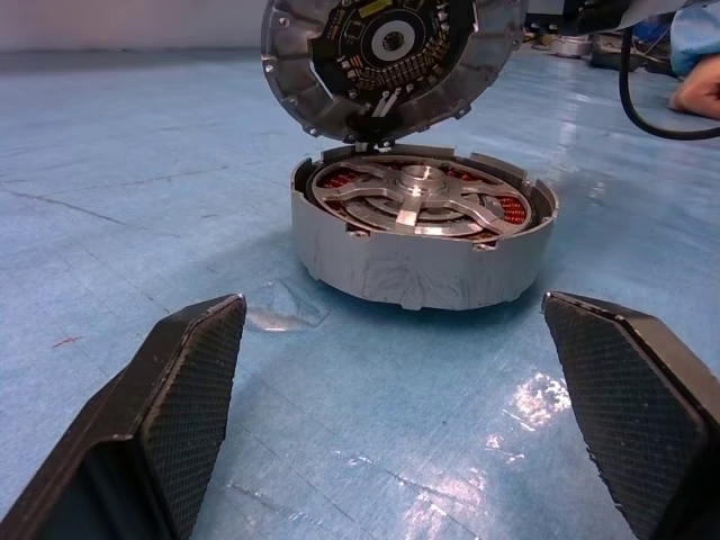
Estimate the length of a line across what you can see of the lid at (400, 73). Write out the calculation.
Physical span ≈ 8.2 cm
Endpoints: (264, 73), (498, 73)
Span in pixels = 498 - 264 = 234 px
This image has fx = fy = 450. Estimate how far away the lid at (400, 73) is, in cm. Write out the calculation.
Distance = focal length · physical span / span in pixels = 450 · 8.2 / 234 = 15.8 cm
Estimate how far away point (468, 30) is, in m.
0.147
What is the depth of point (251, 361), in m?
0.119
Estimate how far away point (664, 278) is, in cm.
17.1
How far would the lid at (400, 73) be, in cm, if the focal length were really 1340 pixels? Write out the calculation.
Distance = focal length · physical span / span in pixels = 1340 · 8.2 / 234 = 47.0 cm
